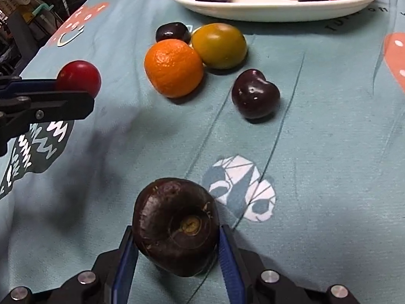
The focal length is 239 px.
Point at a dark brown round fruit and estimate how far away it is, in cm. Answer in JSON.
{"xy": [176, 227], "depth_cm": 10.6}
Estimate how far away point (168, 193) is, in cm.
10.6
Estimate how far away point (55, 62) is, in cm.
32.6
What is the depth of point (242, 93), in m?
0.138
